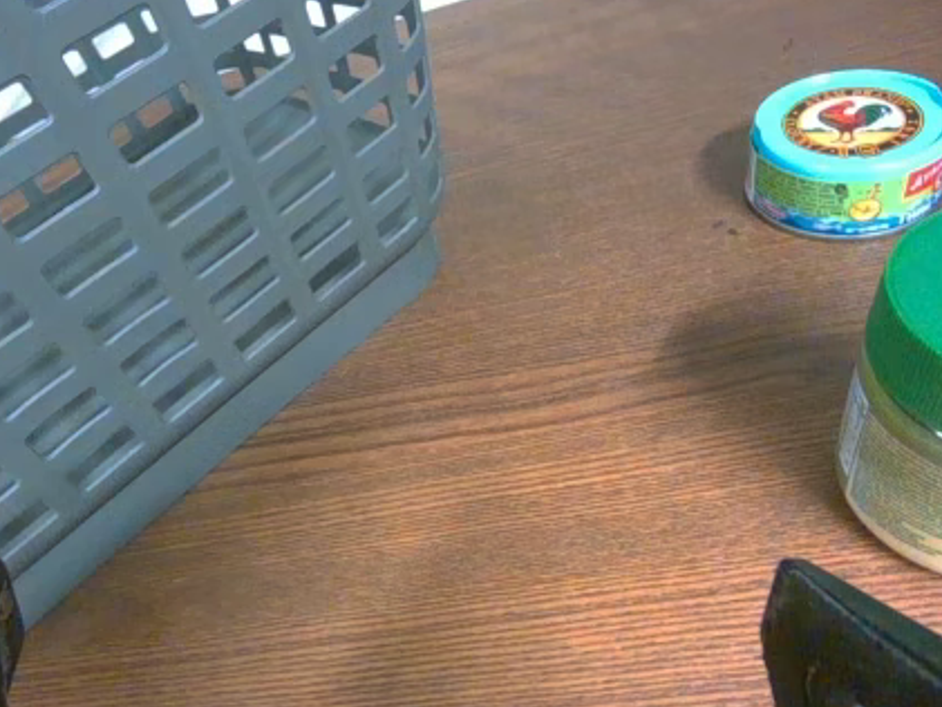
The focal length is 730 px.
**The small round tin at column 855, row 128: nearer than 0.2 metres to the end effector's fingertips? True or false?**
False

